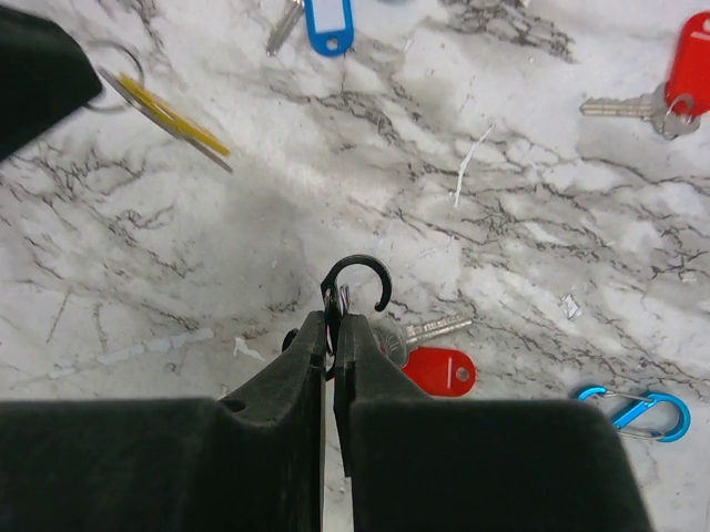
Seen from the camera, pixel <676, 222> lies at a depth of 7.9 inches.
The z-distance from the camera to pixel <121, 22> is 8.6 inches.
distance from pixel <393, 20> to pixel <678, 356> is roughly 8.2 inches
